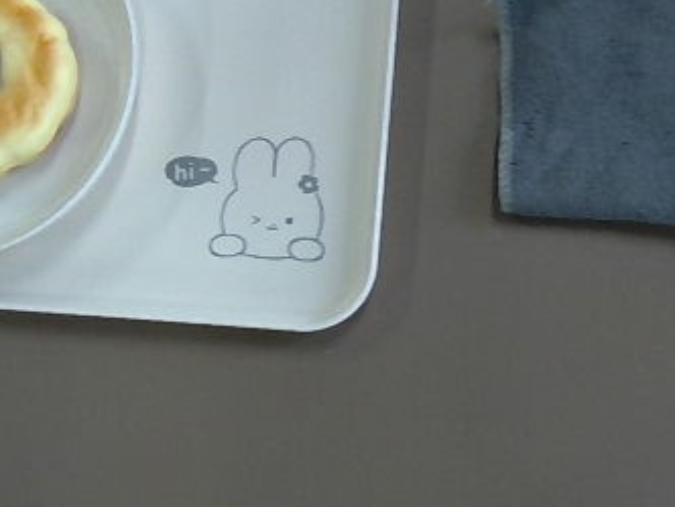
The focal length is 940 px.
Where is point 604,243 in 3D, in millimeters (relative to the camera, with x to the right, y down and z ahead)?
(126, -5, 440)

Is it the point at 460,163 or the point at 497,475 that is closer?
the point at 497,475

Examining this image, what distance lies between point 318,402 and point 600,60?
0.21 m

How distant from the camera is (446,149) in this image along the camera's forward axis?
1.530 ft

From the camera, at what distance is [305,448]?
453 mm

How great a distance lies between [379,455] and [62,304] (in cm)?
18.4

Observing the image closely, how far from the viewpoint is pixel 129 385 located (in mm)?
480

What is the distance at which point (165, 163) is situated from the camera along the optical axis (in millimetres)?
497

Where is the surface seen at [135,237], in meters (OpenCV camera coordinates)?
(-0.104, -0.008, 0.493)

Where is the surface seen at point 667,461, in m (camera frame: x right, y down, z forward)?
(0.149, 0.094, 0.414)

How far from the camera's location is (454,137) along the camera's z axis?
46.7 cm

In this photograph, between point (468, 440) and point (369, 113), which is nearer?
point (468, 440)

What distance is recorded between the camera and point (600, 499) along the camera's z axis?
0.42 meters

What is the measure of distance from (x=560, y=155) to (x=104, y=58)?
24.5 cm

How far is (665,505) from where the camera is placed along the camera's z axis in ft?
1.35

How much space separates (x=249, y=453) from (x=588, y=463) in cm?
16.3

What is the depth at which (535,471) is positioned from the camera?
1.399ft

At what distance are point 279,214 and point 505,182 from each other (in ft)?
0.38

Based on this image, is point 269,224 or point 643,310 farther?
point 269,224

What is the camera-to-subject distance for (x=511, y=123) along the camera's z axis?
17.77 inches

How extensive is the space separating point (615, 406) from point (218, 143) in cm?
23.7
